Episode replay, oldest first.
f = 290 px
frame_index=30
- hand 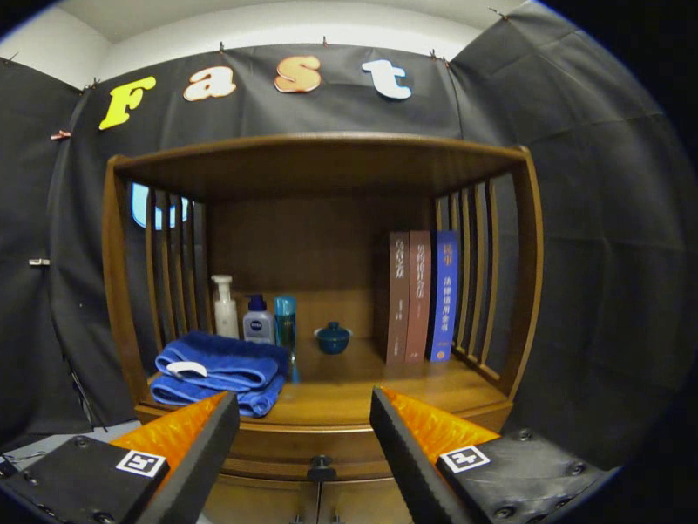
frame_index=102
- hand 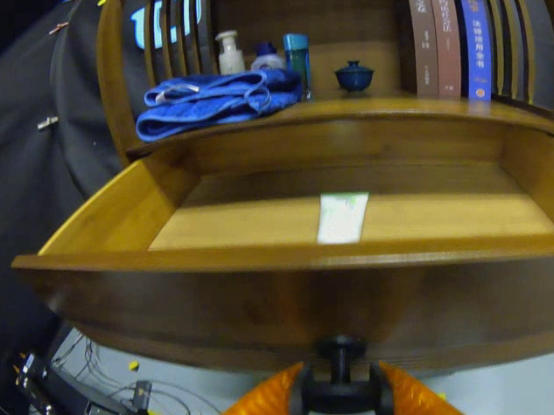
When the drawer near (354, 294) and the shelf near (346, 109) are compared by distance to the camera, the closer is the drawer.
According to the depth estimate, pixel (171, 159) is 0.392 m from the camera.
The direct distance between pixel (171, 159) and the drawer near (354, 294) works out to 0.364 m.
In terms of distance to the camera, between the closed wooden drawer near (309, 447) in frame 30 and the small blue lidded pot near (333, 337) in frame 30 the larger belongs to the small blue lidded pot.
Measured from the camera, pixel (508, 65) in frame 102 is 0.296 m away.
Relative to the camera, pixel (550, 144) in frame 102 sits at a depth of 0.205 m.
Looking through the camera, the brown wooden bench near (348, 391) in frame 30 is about 0.386 m away.
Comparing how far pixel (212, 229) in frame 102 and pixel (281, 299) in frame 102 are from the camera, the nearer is pixel (281, 299) in frame 102.
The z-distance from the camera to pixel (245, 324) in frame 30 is 0.558 m.
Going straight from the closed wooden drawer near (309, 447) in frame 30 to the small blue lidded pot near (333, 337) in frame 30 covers 0.280 m.
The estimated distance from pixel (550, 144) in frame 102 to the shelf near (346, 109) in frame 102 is 0.238 m.
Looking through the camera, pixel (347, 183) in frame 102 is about 0.362 m away.
